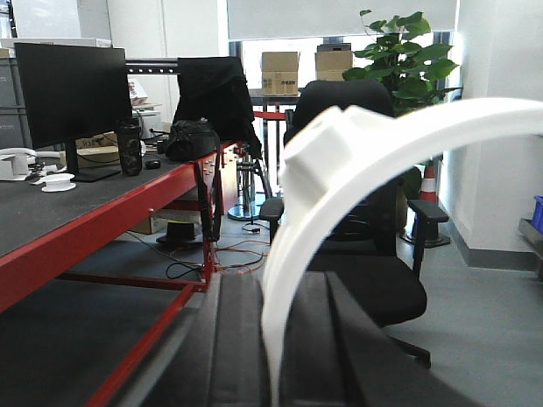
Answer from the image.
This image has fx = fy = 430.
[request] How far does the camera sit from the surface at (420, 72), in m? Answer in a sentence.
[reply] The surface at (420, 72) sits 2.683 m from the camera.
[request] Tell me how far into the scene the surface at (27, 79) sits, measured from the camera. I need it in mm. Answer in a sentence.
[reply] The surface at (27, 79) has a depth from the camera of 1286 mm.
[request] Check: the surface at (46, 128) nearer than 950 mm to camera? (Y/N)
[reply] N
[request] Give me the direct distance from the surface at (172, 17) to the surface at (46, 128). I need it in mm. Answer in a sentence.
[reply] Taking depth into account, the surface at (172, 17) and the surface at (46, 128) are 2161 mm apart.
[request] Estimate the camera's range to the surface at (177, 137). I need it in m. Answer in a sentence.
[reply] The surface at (177, 137) is at a depth of 1.760 m.
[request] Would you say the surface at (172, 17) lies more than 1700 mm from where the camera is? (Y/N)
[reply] Y
